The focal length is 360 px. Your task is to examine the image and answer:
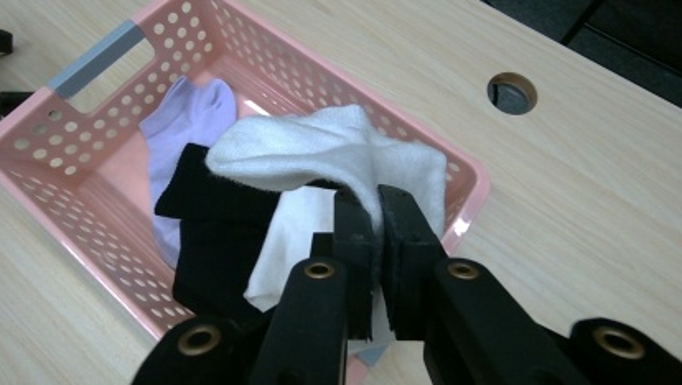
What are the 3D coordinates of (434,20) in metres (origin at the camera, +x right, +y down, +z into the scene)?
(0.099, -0.183, 0.380)

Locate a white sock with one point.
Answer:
(320,152)

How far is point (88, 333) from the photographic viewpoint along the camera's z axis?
28.0 cm

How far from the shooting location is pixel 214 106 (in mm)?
337

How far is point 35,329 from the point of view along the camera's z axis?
0.28 metres

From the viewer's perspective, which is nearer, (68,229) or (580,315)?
(68,229)

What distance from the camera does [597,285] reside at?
11.51 inches

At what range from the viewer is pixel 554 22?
1.16m

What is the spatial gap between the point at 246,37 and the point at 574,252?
334 mm

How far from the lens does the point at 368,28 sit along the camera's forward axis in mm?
377

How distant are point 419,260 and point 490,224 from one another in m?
0.26

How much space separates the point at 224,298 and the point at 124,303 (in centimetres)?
6.7

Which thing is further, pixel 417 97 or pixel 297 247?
pixel 417 97

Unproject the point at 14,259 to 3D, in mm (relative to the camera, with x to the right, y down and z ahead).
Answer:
(-276, 56, 298)

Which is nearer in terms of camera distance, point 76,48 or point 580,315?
point 580,315

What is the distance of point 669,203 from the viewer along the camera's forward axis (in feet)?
1.03

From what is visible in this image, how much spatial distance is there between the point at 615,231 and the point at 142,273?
38.5 cm

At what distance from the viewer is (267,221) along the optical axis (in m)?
0.28
